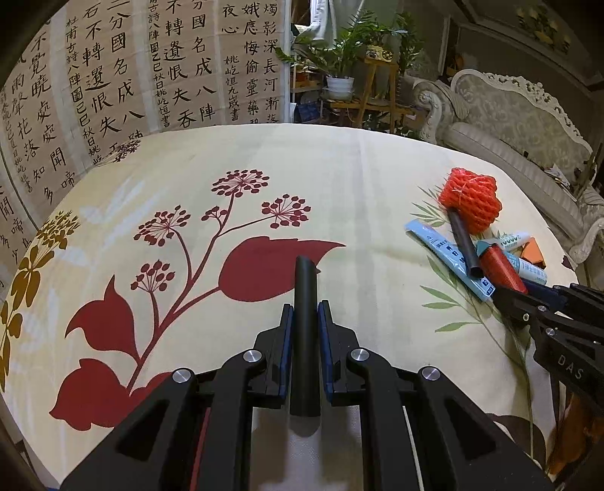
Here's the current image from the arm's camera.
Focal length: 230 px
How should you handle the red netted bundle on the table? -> Grip it gently, without snagging the netting.
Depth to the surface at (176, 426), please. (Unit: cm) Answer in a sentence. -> I'd say 4.3 cm.
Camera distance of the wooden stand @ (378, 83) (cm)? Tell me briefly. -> About 104.0 cm.
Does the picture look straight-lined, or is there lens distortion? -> There is clear wide-angle distortion, with the table edge bowed and the corners darkened.
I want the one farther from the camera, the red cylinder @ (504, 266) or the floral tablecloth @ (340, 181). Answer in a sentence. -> My answer is the floral tablecloth.
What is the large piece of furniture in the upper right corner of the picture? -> It is an ornate, pale sofa with a carved frame.
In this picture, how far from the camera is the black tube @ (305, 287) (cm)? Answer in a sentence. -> The camera is 13.1 cm from the black tube @ (305, 287).
